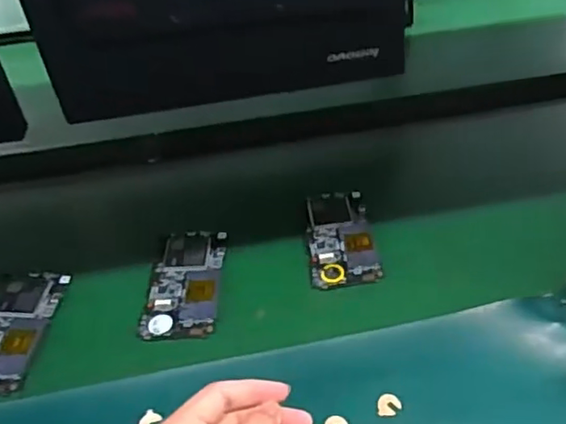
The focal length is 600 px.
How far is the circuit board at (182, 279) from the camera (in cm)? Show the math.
Opposite edges: (191, 231), (175, 338)
Physical size ≈ 10.0 cm
Apparent size = √((191 − 175)² + (338 − 231)²) = 108 px
Depth = focal length × physical size / apparent size = 600 × 10.0 / 108 = 55.6 cm
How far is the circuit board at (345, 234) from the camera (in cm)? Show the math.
Opposite edges: (346, 192), (345, 286)
Physical size ≈ 9.2 cm
Apparent size = √((346 − 345)² + (286 − 192)²) = 94 px
Depth = focal length × physical size / apparent size = 600 × 9.2 / 94 = 58.7 cm
